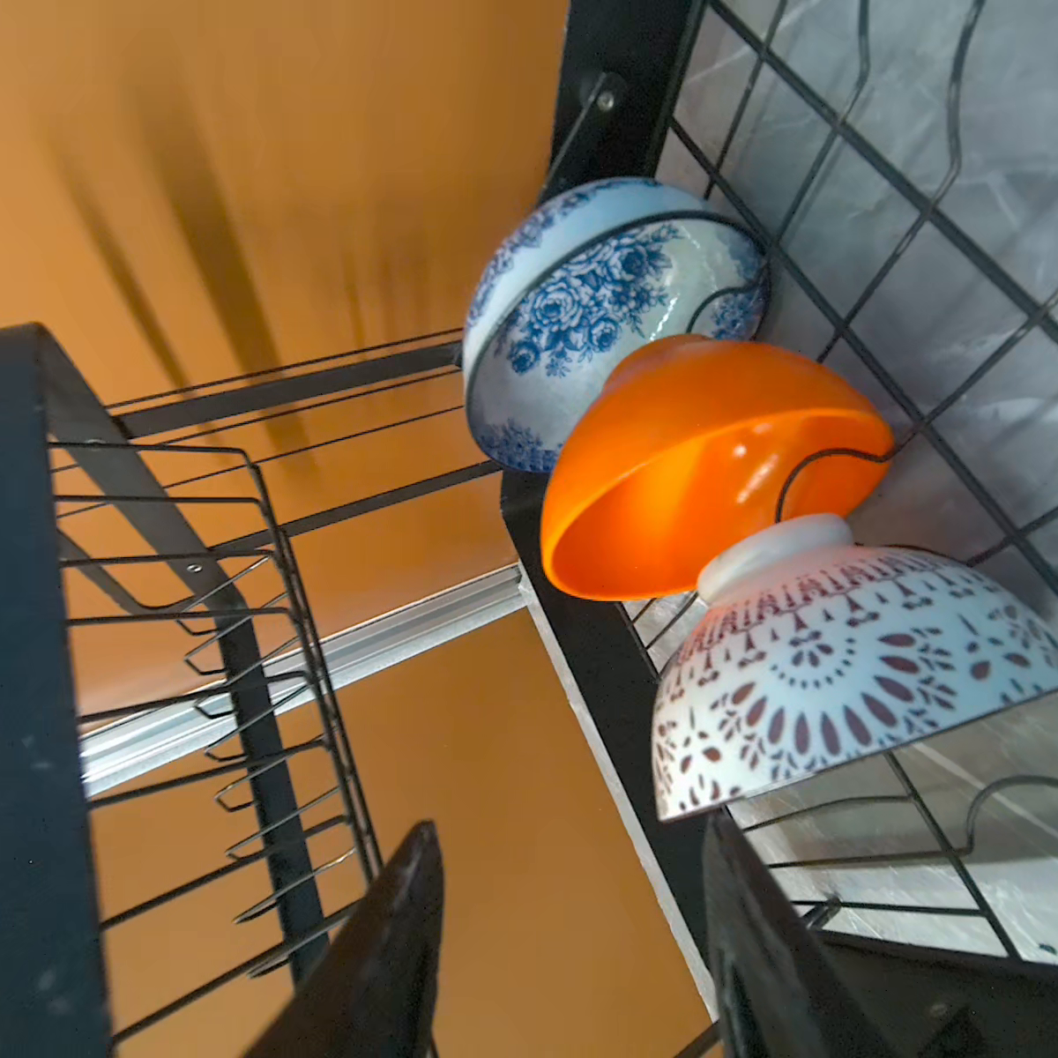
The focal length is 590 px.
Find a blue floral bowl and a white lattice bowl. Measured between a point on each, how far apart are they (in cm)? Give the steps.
Blue floral bowl: at (624, 266), depth ≈ 19.2 cm
White lattice bowl: at (853, 648), depth ≈ 12.8 cm
Gap across the image ≈ 11.1 cm
Depth gap = 19.2 - 12.8 = 6.4 cm
Total distance = sqrt(gap across the image^2 + depth gap^2) = sqrt(11.1^2 + 6.4^2) = 12.8 cm
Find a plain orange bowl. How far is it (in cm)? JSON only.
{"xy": [707, 416], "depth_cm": 14.8}
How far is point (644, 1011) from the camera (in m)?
0.58
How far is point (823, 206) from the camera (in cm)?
19.2
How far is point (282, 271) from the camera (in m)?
0.28
